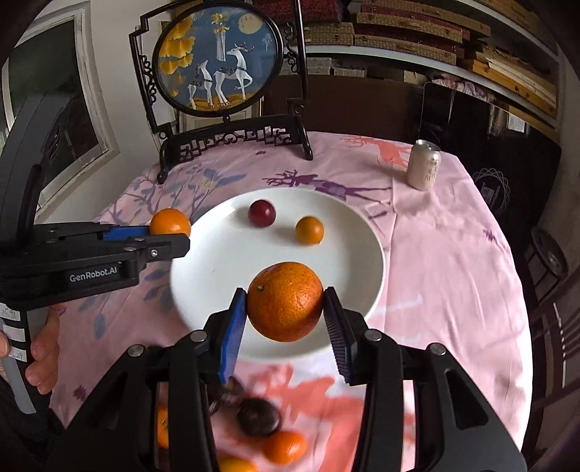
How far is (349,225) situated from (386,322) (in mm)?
137

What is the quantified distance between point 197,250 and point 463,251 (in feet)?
1.280

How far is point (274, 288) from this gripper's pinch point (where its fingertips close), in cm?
2.5

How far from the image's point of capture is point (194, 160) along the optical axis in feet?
1.770

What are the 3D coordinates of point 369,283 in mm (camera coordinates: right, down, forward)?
(90, 50, 228)

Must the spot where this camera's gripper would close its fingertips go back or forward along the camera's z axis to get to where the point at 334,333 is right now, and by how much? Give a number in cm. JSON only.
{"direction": "back", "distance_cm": 3.7}

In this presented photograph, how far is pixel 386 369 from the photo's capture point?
2.18 inches

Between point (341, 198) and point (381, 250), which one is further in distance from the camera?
point (341, 198)

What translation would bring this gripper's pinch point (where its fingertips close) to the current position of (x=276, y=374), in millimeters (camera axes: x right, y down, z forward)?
(-12, 96, 58)

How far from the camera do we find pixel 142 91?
0.375m

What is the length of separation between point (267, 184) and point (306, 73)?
28.5 centimetres

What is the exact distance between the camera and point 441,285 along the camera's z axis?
23.1cm

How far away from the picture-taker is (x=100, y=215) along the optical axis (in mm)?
404

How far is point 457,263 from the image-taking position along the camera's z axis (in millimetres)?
248

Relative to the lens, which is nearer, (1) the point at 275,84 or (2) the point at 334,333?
(2) the point at 334,333

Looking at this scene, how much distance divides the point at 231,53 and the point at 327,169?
351 mm

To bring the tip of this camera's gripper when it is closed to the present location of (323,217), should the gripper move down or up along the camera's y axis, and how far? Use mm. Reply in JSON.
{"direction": "up", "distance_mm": 65}

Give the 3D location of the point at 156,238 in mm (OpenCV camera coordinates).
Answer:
(-89, 1, 133)

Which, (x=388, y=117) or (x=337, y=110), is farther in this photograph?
(x=337, y=110)

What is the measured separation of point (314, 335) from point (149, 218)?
0.375 metres

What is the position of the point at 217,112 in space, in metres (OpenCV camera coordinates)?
(-0.167, -0.299, 0.457)

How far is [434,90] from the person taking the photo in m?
0.680

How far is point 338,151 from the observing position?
515 mm

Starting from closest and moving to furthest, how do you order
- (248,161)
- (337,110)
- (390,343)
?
(390,343), (248,161), (337,110)

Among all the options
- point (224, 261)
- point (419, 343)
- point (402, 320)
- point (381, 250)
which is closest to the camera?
point (419, 343)

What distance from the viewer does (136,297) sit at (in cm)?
25.5

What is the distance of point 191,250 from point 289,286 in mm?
212
